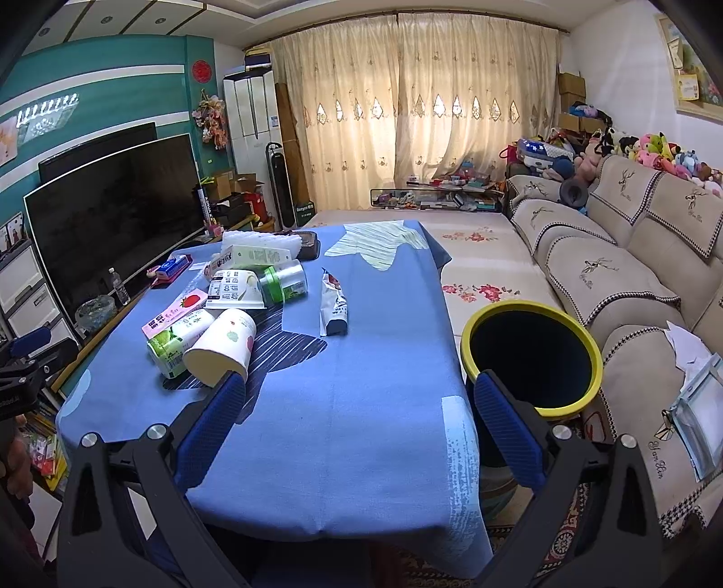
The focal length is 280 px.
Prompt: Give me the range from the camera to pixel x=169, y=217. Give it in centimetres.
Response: About 167.6 centimetres

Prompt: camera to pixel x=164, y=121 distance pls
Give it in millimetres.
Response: About 1551 millimetres

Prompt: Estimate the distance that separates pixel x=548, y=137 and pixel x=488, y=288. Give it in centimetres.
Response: About 200.6 centimetres

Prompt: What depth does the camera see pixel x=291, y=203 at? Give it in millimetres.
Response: About 2551 millimetres

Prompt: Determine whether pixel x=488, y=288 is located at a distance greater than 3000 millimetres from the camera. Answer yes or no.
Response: No

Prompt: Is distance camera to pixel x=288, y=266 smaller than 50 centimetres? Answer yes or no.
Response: Yes

